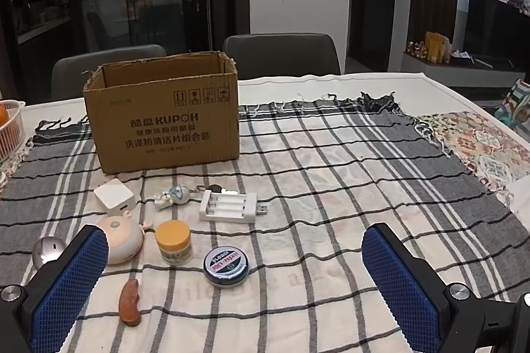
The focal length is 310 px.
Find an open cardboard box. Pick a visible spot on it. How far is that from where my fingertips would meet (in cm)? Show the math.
Where the fingertips would meet: pixel (237, 223), depth ≈ 12.9 cm
Open cardboard box: pixel (165, 115), depth ≈ 44.7 cm
Ahead = object depth − fingertip depth = 44.7 − 12.9 = 31.8 cm
Right of the fingertips ≈ -10.4 cm
Down from the fingertips ≈ -7.2 cm
Total distance = √(ahead² + right² + down²) = √(31.8² + (-10.4)² + (-7.2)²) = 34.2 cm
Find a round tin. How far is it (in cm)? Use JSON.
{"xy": [226, 266], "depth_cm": 31.0}
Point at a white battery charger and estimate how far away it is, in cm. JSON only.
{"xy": [230, 205], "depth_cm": 41.3}
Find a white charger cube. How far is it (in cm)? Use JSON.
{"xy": [114, 197], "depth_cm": 40.4}
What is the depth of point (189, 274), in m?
0.32
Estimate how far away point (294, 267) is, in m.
0.32
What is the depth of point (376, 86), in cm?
81.2
